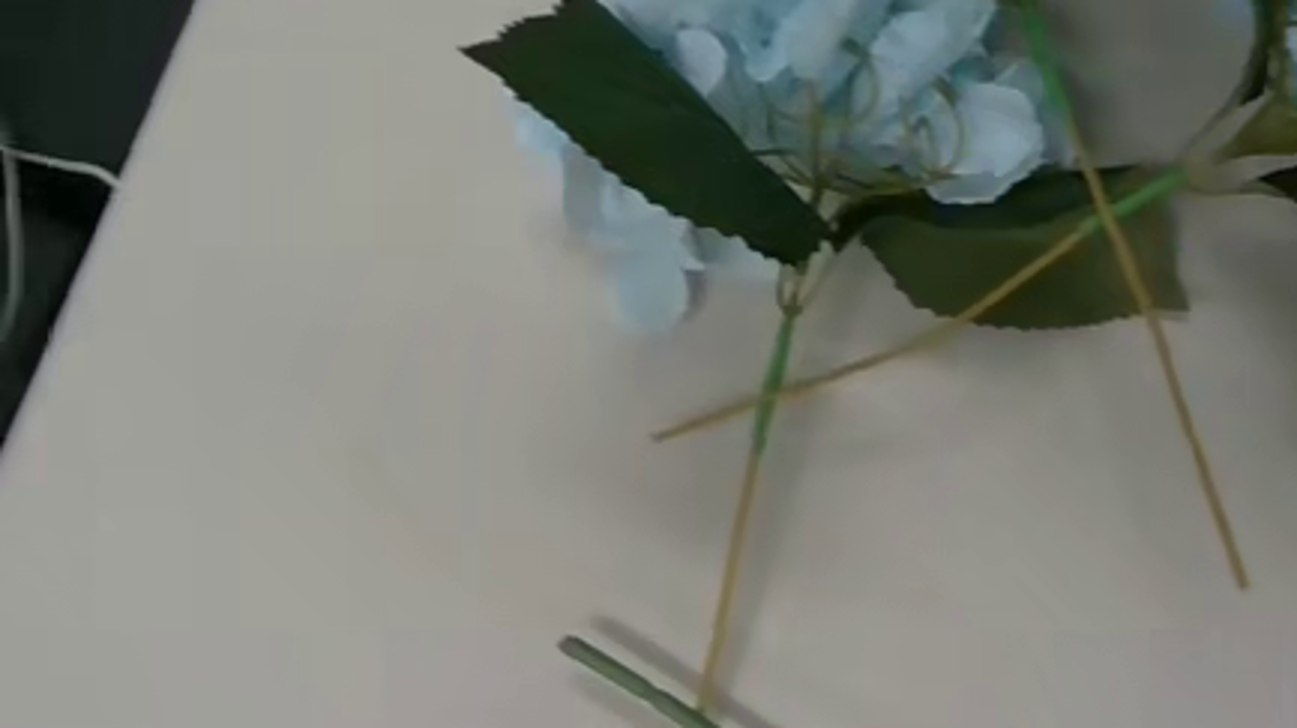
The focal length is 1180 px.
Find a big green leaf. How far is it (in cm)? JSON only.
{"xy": [612, 97], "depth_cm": 28.9}
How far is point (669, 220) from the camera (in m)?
0.399
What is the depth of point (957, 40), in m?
0.321
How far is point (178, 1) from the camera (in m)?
1.358
